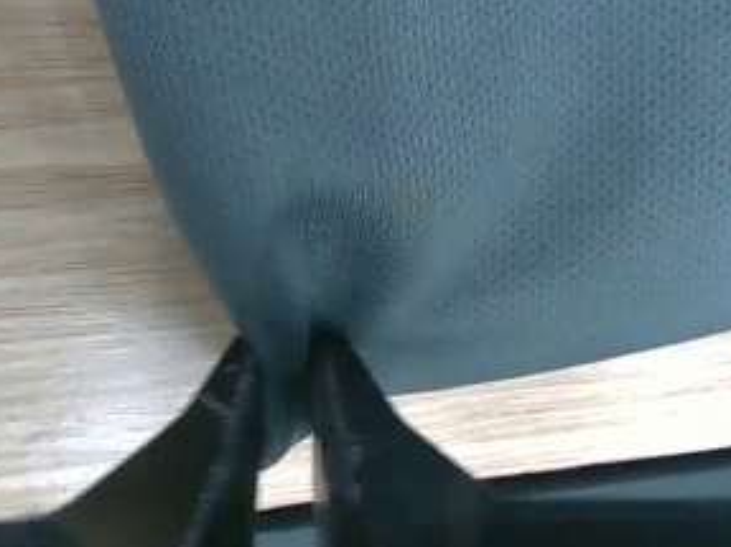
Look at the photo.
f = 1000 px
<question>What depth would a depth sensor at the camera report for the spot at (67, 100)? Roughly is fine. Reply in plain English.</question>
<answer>It's about 0.12 meters away.</answer>
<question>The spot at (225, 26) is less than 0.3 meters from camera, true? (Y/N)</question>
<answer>Y.</answer>
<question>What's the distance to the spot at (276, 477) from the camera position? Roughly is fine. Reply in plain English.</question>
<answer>I'd say 0.16 meters.</answer>
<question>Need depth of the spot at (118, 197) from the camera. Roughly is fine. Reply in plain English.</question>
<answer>About 0.13 meters.</answer>
